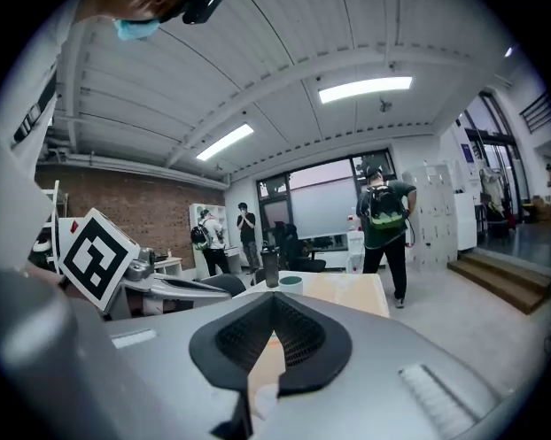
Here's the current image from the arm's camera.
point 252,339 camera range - 3.1 in.
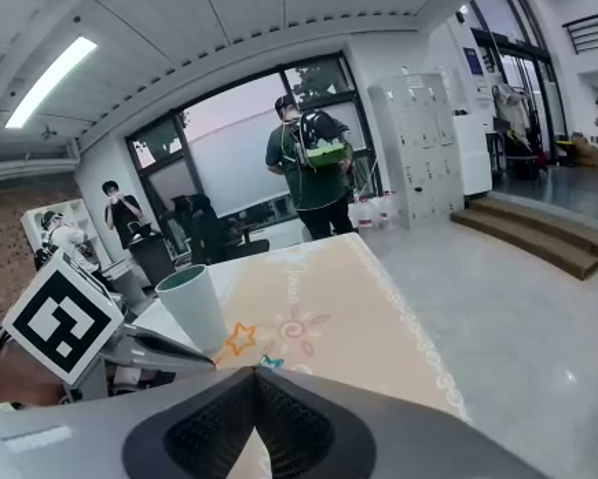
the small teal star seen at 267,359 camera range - 9.5 in.
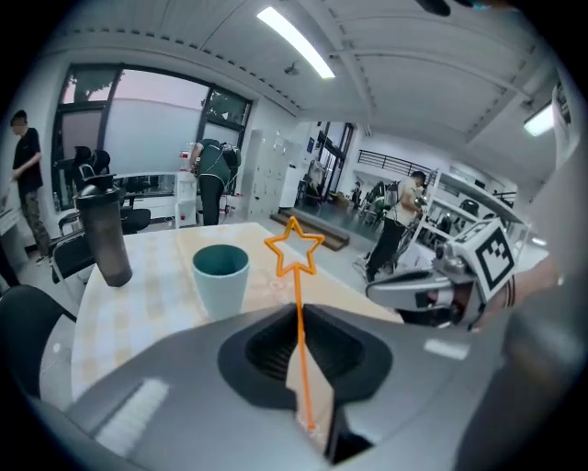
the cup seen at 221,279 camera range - 5.9 in.
